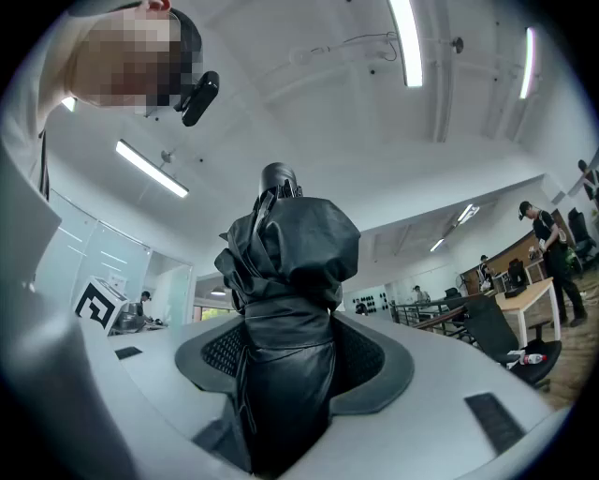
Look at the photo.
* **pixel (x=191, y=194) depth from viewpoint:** 259.4 centimetres
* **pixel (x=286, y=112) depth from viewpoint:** 167.8 centimetres
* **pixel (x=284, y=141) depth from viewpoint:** 205.8 centimetres
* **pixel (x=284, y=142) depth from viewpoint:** 208.8 centimetres
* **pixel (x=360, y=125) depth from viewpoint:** 182.7 centimetres
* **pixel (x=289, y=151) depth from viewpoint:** 222.3 centimetres
